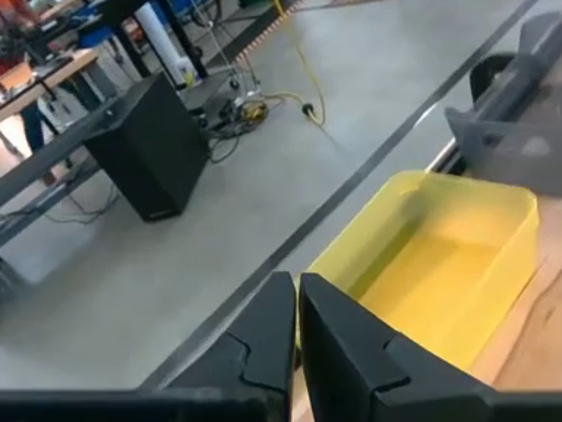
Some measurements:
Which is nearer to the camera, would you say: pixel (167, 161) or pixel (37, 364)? Pixel (37, 364).
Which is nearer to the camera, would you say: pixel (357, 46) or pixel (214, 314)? Pixel (214, 314).
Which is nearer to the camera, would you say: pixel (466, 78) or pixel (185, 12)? Pixel (466, 78).
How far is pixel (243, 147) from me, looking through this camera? 8.9 feet.
